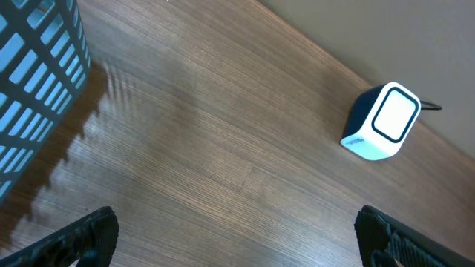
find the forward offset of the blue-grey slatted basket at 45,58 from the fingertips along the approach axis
Approximately 138 mm.
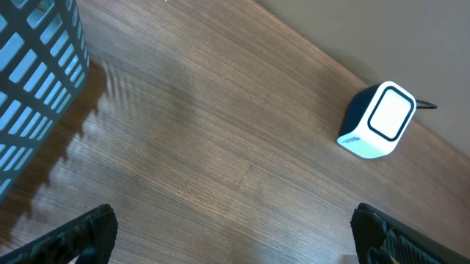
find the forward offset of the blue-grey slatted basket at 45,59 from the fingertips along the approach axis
Approximately 139 mm.
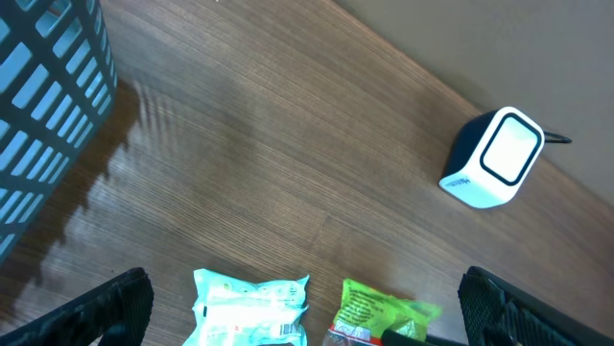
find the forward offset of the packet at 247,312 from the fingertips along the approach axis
Approximately 148 mm.
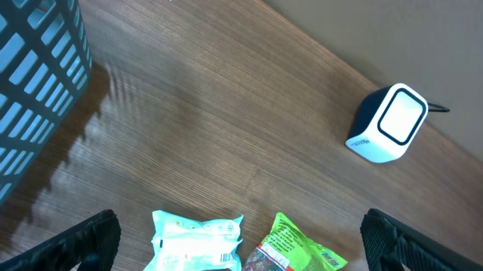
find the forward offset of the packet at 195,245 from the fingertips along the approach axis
Approximately 148 mm.
